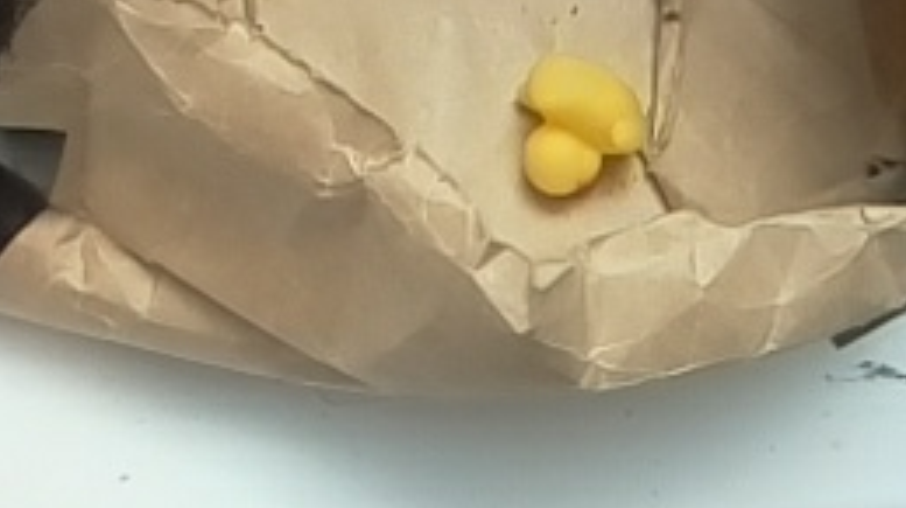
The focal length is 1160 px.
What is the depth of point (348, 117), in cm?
16.2
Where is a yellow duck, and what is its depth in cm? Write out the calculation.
Location: (589, 113)
Endpoints: (581, 59), (587, 185)
Apparent size = sqrt((587 - 581)^2 + (185 - 59)^2) = 126 px
Real size ≈ 2.9 cm
Distance = focal length * real size / apparent size = 1160 * 2.9 / 126 = 26.7 cm
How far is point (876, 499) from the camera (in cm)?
28.1
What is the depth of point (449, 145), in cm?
29.0
